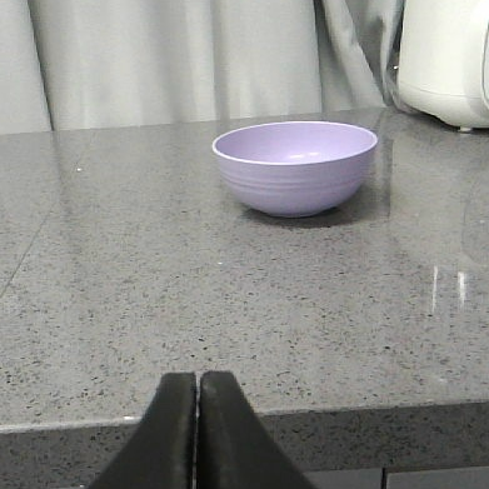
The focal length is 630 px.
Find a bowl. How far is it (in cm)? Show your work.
Location: (288, 169)
Opposite edges: (219, 169), (368, 169)
Size in the image = 368 - 219 = 149 px
Actual size ≈ 11.6 cm
Depth = focal length · actual size / size in the image = 630 · 11.6 / 149 = 49.0 cm
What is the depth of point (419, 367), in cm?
32.3
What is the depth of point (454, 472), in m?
0.335
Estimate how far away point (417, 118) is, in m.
0.814
